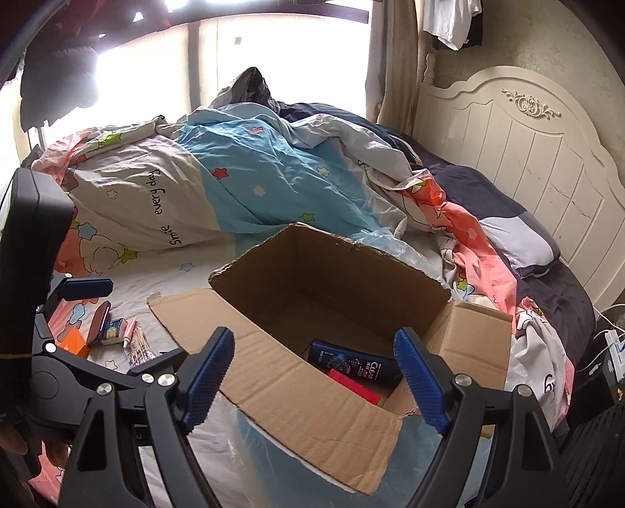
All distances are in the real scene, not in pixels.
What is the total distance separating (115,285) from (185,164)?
0.33 meters

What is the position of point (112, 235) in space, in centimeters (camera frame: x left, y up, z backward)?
(51.2, 8.1, -44.9)

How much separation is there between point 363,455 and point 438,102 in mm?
1560

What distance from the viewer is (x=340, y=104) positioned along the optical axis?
1.15m

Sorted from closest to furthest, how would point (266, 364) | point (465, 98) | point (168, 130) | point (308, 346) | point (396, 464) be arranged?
point (266, 364) → point (396, 464) → point (308, 346) → point (168, 130) → point (465, 98)

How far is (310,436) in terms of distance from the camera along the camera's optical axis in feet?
0.40

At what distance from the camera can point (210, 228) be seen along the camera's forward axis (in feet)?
1.68

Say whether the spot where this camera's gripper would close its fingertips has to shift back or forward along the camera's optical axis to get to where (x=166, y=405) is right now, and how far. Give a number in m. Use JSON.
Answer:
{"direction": "back", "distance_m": 0.072}

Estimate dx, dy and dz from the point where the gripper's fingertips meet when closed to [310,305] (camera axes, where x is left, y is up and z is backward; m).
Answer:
(0.005, -0.032, -0.296)

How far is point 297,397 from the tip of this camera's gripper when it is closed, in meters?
0.06

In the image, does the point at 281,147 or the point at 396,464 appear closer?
the point at 396,464

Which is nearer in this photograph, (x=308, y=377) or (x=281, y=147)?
(x=308, y=377)

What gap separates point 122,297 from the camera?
41.0 cm

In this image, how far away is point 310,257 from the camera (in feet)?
1.23

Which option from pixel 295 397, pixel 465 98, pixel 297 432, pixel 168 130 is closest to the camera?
pixel 297 432

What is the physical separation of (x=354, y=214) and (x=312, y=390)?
0.45m

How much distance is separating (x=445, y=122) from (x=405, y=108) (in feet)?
0.95

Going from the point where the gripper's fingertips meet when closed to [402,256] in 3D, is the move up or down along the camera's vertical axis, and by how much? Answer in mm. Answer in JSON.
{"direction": "up", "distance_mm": 57}

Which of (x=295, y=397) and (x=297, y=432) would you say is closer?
(x=297, y=432)

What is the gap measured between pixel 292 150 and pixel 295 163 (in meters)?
0.04

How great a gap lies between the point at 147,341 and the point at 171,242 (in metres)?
0.26

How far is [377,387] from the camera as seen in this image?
314 millimetres

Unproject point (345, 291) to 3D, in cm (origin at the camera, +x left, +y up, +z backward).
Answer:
(-5.1, -3.8, -37.5)

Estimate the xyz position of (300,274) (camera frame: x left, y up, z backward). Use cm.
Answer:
(2.2, -1.1, -41.3)

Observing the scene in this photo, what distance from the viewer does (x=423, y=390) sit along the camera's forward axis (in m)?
0.08

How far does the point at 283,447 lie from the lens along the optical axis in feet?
0.37

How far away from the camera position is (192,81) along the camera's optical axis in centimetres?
86.5
